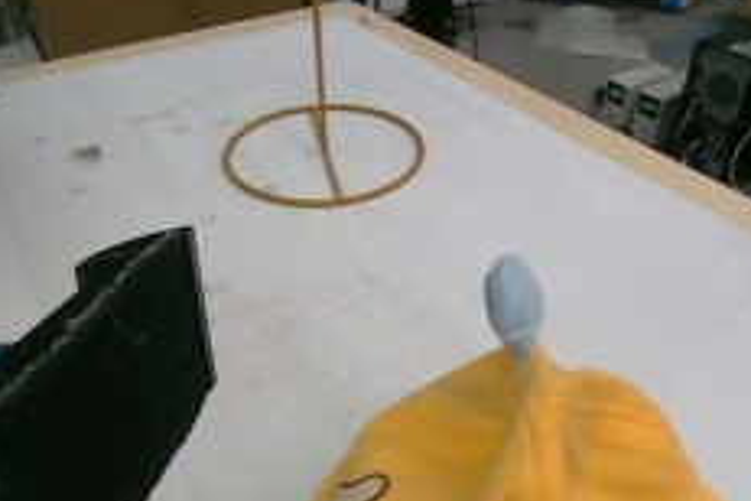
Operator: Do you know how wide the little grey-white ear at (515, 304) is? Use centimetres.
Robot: I'd say 1.9 cm.
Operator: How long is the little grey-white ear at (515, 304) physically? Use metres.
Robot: Somewhere around 0.031 m.
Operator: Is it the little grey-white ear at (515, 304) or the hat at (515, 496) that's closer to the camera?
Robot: The nearer one is the hat.
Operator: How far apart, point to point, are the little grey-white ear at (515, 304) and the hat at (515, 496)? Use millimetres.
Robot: That's roughly 69 mm.
